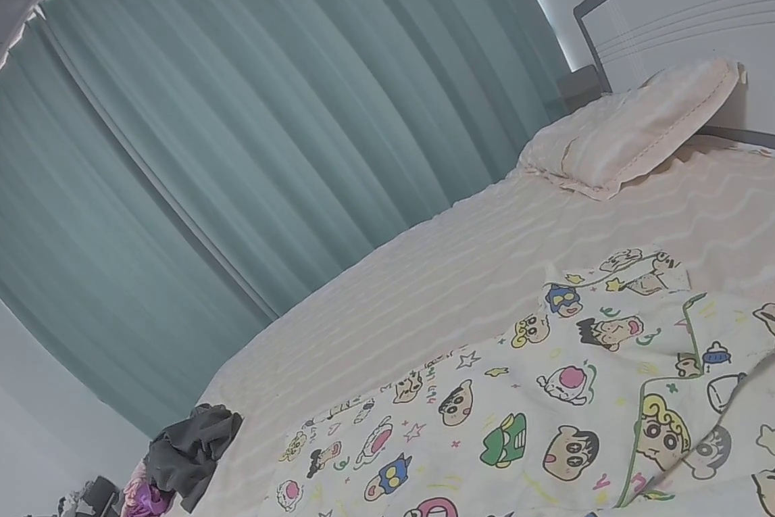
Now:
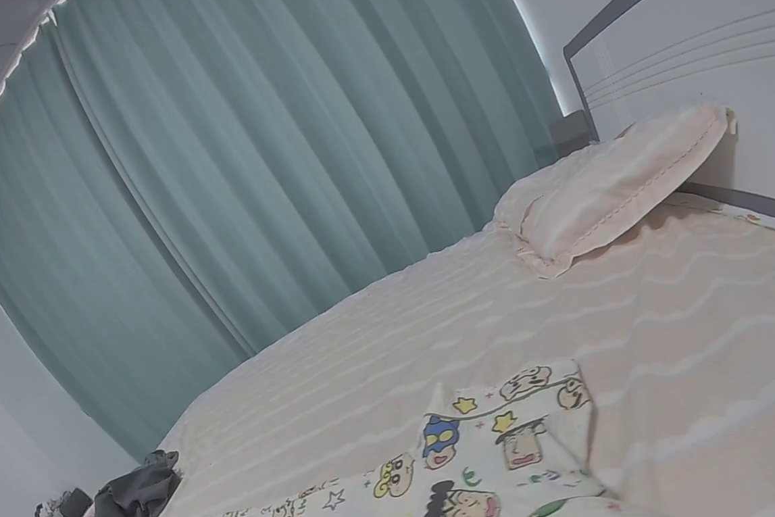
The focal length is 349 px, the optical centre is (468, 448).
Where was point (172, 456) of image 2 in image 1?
[220, 407]
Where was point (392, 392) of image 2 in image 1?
[486, 290]
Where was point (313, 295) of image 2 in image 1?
[336, 254]
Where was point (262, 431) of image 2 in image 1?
[336, 354]
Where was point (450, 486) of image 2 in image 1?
[592, 321]
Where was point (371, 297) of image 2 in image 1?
[409, 243]
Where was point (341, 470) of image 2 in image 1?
[462, 345]
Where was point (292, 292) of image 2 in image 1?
[314, 253]
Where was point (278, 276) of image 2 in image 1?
[298, 238]
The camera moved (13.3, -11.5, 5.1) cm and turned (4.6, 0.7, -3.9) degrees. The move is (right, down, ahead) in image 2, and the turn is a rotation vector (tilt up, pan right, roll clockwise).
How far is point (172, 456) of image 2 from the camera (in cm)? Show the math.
Match in image 1: (220, 407)
Lens distortion: too large to triangulate
Depth by eye ≈ 80.7 cm
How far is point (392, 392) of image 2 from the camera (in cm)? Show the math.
Match in image 1: (486, 290)
Lens distortion: too large to triangulate
Depth by eye ≈ 44.3 cm
